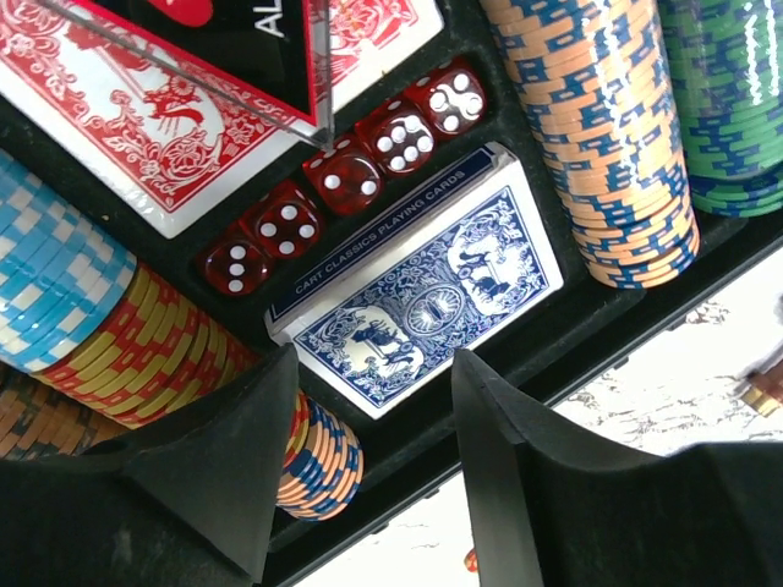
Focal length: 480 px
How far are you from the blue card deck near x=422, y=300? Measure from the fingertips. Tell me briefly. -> The separation between the fingertips and the blue card deck near x=422, y=300 measures 24 mm.
